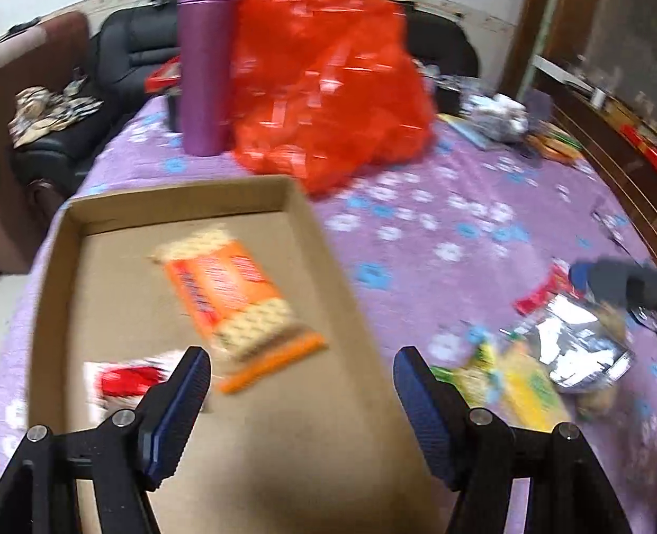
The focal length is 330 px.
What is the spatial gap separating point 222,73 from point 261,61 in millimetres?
69

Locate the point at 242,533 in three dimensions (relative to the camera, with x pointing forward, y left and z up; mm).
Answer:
(129, 43, -146)

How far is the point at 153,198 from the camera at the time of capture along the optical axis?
0.237m

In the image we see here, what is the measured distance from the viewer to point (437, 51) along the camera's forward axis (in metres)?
1.252

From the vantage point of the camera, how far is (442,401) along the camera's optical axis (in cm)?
8.0

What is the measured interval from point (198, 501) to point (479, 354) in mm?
201

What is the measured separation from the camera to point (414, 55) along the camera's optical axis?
1258 millimetres

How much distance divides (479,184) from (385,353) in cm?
25.8

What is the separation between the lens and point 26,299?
0.181 meters

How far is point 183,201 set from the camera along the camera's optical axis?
25.0 cm

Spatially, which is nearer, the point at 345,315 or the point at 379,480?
the point at 379,480

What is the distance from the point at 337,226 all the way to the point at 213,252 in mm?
120

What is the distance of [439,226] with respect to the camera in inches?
12.43

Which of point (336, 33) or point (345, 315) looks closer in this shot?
point (345, 315)

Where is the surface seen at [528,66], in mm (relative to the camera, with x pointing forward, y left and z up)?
(1235, -1083, 1043)

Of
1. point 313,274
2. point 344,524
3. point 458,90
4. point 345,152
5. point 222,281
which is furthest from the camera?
point 458,90

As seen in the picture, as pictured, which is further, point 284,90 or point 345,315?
point 284,90

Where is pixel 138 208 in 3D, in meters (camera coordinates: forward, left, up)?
(0.237, 0.158, 0.050)

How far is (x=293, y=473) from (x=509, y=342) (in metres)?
0.199

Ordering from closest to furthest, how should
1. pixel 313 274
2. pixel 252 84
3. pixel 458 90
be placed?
pixel 313 274
pixel 252 84
pixel 458 90

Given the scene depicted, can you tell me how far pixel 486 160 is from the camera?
0.433m

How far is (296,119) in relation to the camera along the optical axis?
281 mm

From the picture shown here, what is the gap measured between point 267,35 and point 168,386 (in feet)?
1.162
